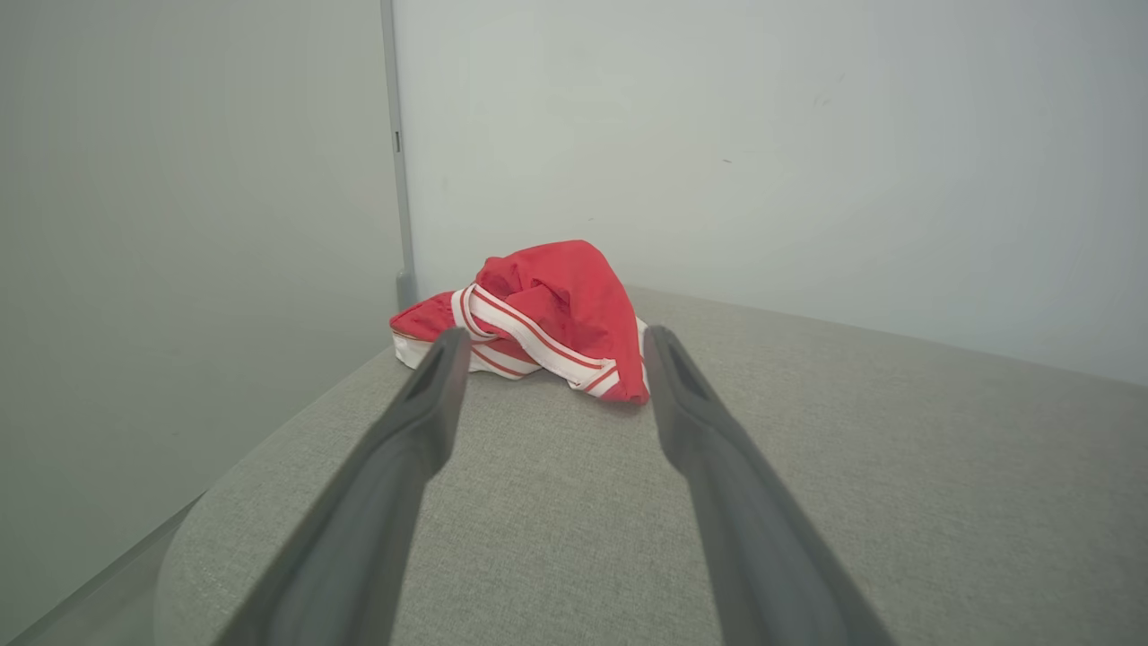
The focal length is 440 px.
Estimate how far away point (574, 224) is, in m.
0.78
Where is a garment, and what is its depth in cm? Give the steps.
Pixel: (539, 318)
Edges: (515, 379), (538, 246)
Size in pixels = sqrt((538 - 515)^2 + (379 - 246)^2) = 135 px
Physical size ≈ 11.7 cm
Depth = focal length * physical size / size in pixels = 440 * 11.7 / 135 = 38.1 cm
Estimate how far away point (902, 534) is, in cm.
24.7
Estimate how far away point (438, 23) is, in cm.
73.1
